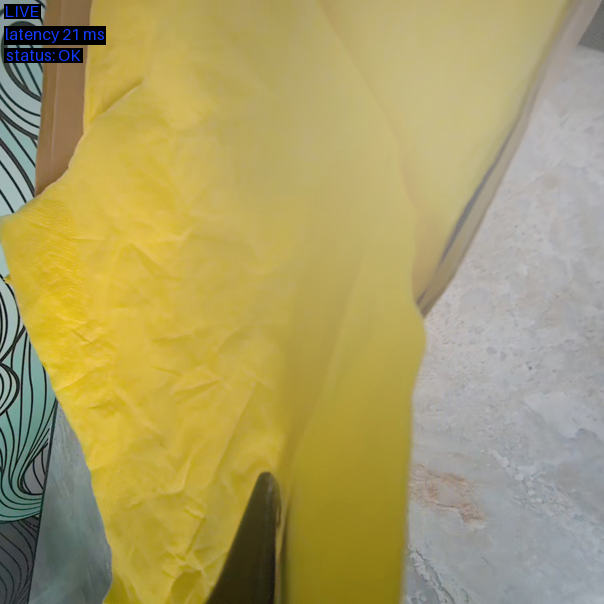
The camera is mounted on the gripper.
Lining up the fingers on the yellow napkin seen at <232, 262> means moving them 2.1 centimeters to the left and 3.2 centimeters up.
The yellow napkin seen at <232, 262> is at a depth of 15.2 centimeters.
